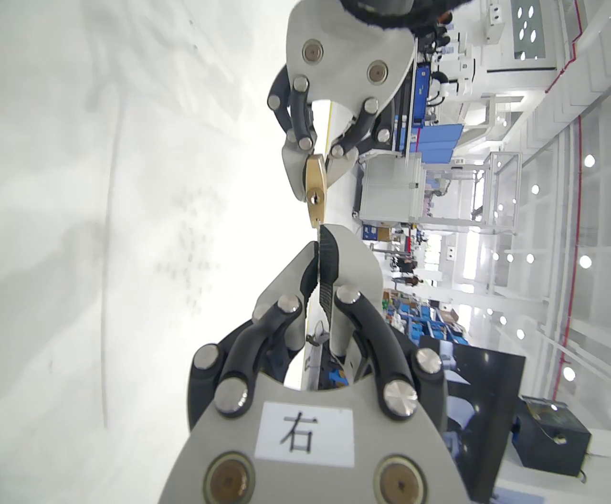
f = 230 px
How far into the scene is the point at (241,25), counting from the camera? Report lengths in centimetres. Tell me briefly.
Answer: Around 26.7 cm.
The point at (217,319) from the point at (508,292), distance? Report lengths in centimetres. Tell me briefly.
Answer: ~698.7 cm
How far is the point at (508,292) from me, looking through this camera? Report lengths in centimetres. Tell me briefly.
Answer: Somewhere near 520.0 cm.
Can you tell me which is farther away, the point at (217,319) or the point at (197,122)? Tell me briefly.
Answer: The point at (217,319), by depth.
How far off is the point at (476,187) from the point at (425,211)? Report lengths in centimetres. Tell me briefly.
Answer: The distance is about 75.7 cm.
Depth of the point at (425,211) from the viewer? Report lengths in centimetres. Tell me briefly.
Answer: That's 302.6 cm.
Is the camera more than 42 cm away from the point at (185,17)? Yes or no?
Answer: No
